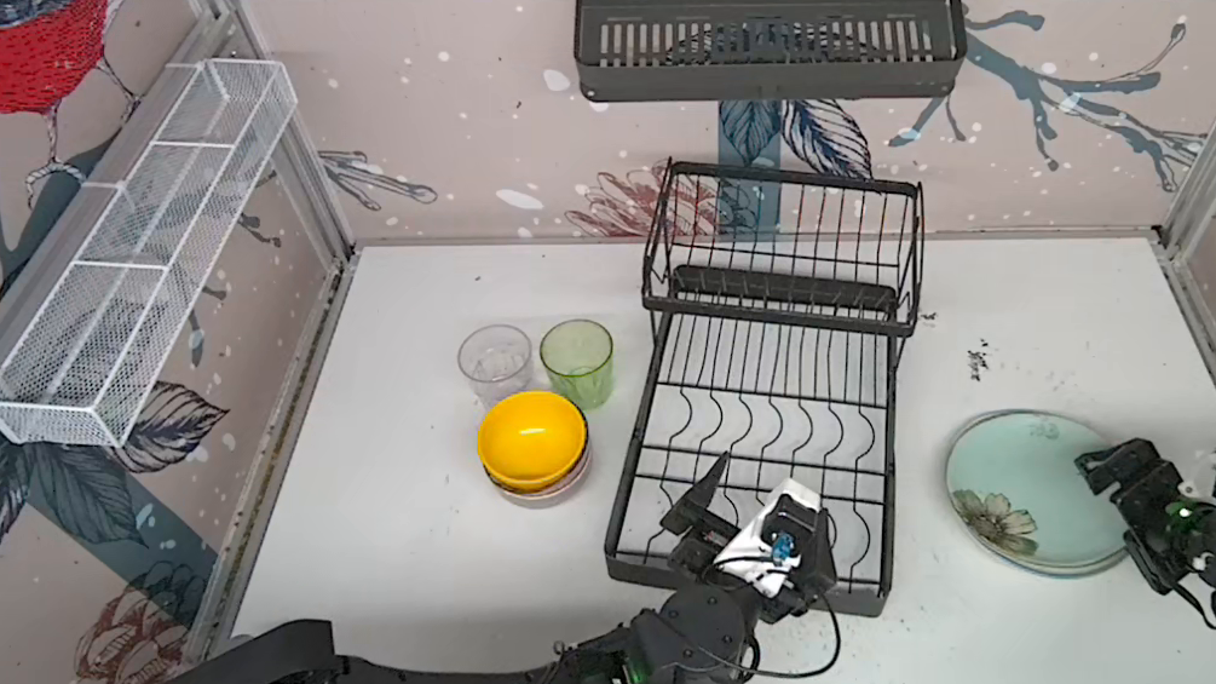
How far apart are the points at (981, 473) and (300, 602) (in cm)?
72.9
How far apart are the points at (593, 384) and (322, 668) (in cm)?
55.2
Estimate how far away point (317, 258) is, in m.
1.248
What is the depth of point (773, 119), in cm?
114.2
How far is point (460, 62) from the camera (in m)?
1.071
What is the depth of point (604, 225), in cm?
126.5
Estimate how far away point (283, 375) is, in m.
1.148
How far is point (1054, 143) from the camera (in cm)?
116.4
